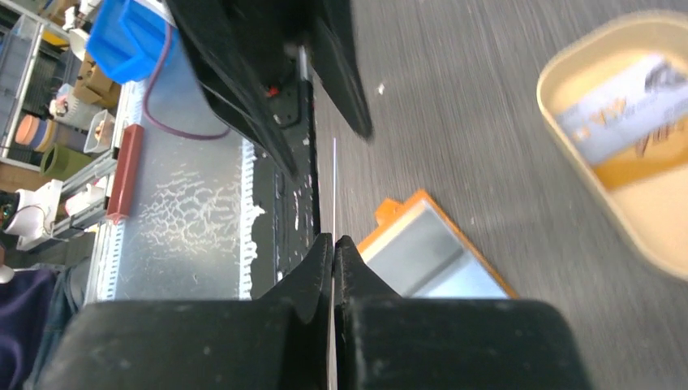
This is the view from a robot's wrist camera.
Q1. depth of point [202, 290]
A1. Approximately 505 mm

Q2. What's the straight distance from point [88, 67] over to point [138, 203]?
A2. Approximately 3351 mm

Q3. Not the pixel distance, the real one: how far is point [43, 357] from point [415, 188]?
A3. Approximately 1016 mm

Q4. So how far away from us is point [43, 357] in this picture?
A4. Approximately 847 mm

